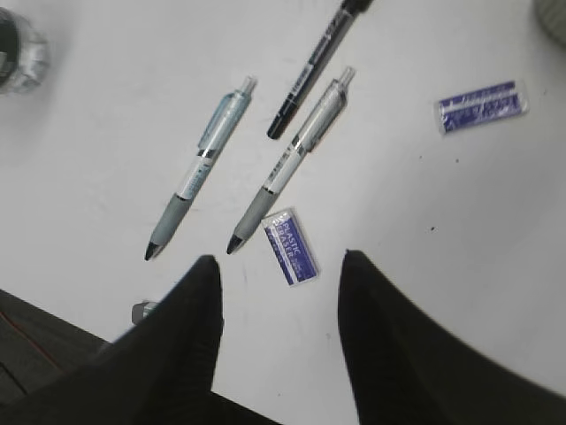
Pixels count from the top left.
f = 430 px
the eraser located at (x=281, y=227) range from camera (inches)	10.9
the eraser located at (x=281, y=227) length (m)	0.046
